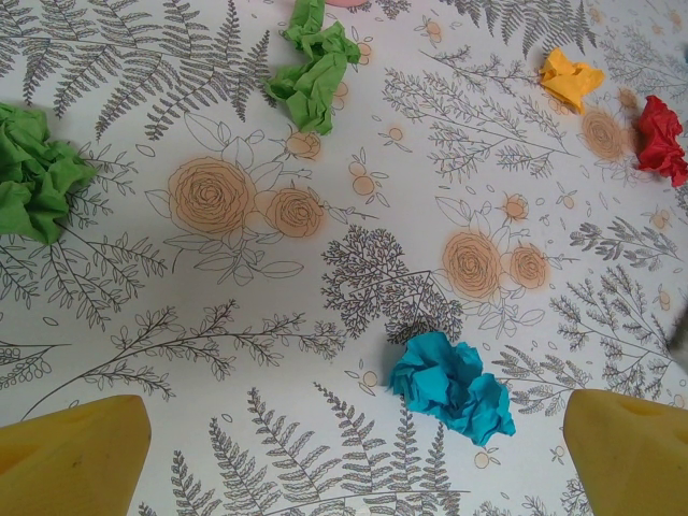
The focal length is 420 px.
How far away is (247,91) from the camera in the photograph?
221 millimetres

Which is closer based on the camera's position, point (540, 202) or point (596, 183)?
point (540, 202)

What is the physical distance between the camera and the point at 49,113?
0.184 m

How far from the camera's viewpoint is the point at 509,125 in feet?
0.930

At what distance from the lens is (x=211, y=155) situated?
20.5cm

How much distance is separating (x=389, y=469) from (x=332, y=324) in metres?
0.073

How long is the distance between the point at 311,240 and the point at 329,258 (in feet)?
0.043

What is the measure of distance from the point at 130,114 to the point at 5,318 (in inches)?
4.04

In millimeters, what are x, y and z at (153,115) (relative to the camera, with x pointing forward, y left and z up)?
(200, 94, 69)

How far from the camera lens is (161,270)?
184 millimetres

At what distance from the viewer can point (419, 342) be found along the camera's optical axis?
0.206 m

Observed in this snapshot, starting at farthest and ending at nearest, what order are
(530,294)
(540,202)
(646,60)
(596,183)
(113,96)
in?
(646,60), (596,183), (540,202), (530,294), (113,96)

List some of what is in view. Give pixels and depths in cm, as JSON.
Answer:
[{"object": "blue scrap", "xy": [452, 387], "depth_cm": 20.8}]

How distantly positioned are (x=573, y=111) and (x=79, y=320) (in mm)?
341

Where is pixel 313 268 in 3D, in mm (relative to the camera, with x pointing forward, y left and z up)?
(208, 17, -5)

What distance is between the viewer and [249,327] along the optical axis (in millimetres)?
190

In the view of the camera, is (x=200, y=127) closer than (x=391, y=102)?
Yes

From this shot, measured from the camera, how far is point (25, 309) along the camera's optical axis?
16.2cm
